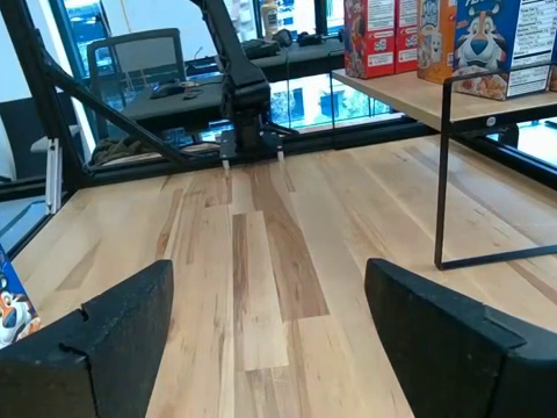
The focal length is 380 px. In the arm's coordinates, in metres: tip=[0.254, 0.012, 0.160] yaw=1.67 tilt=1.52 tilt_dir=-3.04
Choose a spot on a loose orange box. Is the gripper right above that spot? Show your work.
Loose orange box: at (434, 42)
Where the gripper would land: below the image
Offset right in the image ≈ 0.220 m
Offset up in the image ≈ 0.376 m
Image right, in the arm's axes = (cos(yaw), sin(yaw)) = (cos(1.67), sin(1.67)) = (-0.099, 0.995)
Image up, in the arm's axes = (-sin(yaw), cos(yaw)) = (-0.995, -0.099)
Move = offset right × image right + offset up × image up = 0.220 × (-0.099, 0.995) + 0.376 × (-0.995, -0.099) = (-0.396, 0.182) m
Goal = tip + move = (0.254, 0.012) + (-0.396, 0.182) = (-0.142, 0.194) m
Distance to move = √((-0.396)² + 0.182²) = 0.436 m
Lined up (within 0.02 m)? 0.436 ≥ 0.02, so no
